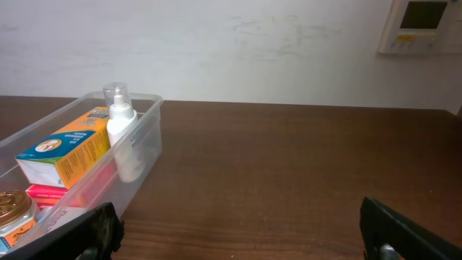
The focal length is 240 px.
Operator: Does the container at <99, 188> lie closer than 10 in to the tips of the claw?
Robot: Yes
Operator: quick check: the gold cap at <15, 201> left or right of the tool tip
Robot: Left
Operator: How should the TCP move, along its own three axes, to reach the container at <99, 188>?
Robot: 5 in left, 3 in down, 5 in forward
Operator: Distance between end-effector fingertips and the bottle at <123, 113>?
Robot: 11 in
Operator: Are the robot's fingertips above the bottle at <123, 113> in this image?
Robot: No
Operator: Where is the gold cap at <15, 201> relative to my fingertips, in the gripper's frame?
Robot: 9 in left, 4 in down, 5 in forward
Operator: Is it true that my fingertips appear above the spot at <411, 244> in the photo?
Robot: Yes
